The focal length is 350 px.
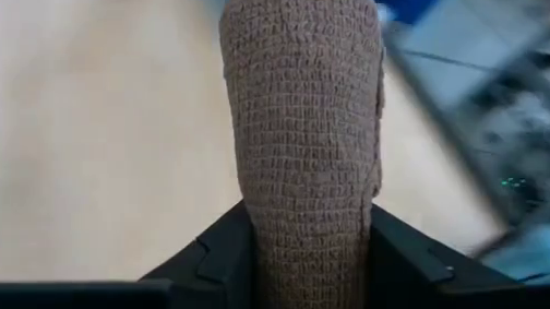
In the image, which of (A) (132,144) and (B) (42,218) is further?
(A) (132,144)

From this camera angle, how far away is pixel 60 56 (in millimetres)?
295

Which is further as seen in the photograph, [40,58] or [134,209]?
[40,58]

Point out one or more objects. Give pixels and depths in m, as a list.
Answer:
- brown oblong block [302,115]: 0.080 m

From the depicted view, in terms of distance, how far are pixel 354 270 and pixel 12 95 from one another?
0.923 ft

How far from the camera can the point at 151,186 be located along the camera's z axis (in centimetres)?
26.8

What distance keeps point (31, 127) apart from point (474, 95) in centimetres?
295.7

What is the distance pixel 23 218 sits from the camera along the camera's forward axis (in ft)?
0.694

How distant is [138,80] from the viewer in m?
0.323

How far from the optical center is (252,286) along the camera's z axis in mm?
86

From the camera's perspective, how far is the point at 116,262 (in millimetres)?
224

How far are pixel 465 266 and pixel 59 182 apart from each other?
249 millimetres

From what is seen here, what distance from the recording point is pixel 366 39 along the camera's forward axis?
84mm

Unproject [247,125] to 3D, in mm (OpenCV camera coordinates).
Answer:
(-7, -7, 85)

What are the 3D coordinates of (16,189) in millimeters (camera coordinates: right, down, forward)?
(-165, 22, 219)

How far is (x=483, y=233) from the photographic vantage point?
466mm

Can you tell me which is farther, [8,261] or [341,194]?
[8,261]

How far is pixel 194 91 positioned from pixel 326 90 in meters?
0.291
